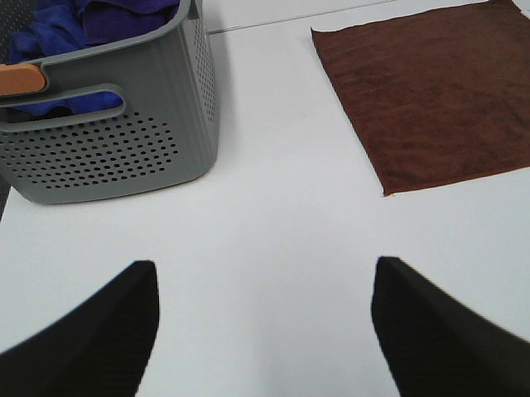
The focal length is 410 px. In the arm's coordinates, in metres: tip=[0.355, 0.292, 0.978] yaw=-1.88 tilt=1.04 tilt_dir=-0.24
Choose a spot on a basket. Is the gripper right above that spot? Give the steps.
Basket: at (153, 142)
Going straight down, the gripper lands: below the image
Error right in the image ≈ -0.127 m
Error up in the image ≈ 0.240 m
Image right, in the arm's axes = (cos(yaw), sin(yaw)) = (cos(-1.88), sin(-1.88)) = (-0.304, -0.953)
Image up, in the arm's axes = (-sin(yaw), cos(yaw)) = (0.953, -0.304)
Move = error right × image right + error up × image up = -0.127 × (-0.304, -0.953) + 0.240 × (0.953, -0.304) = (0.267, 0.048) m
New position = tip + move = (0.355, 0.292) + (0.267, 0.048) = (0.622, 0.340) m
Distance to move = √(0.267² + 0.048²) = 0.271 m
Lined up (within 0.02 m)? 0.271 ≥ 0.02, so no
